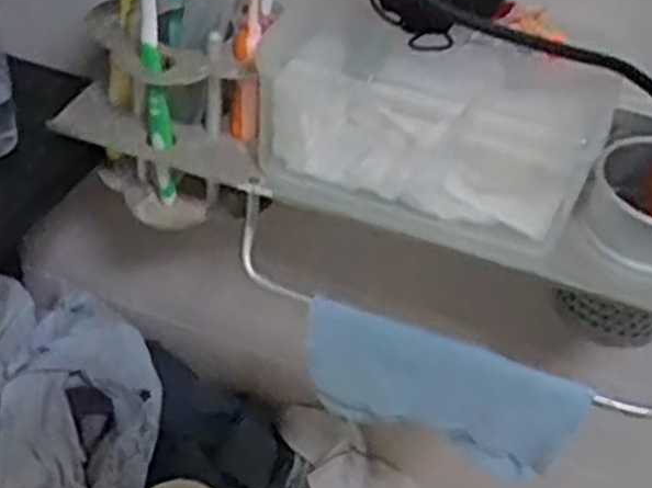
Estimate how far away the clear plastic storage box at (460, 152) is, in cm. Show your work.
Edge pixels: (262, 77), (598, 157)
Real size ~ 18.2 cm
Size in the image = sqrt((598 - 262)**2 + (157 - 77)**2) = 345 px
Focal length ~ 880 px
Depth = focal length * real size / size in the image = 880 * 18.2 / 345 = 46.4 cm
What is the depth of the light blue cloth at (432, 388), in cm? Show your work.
Edge pixels: (307, 331), (577, 433)
Real size ~ 16.6 cm
Size in the image = sqrt((577 - 307)**2 + (433 - 331)**2) = 289 px
Depth = focal length * real size / size in the image = 880 * 16.6 / 289 = 50.5 cm
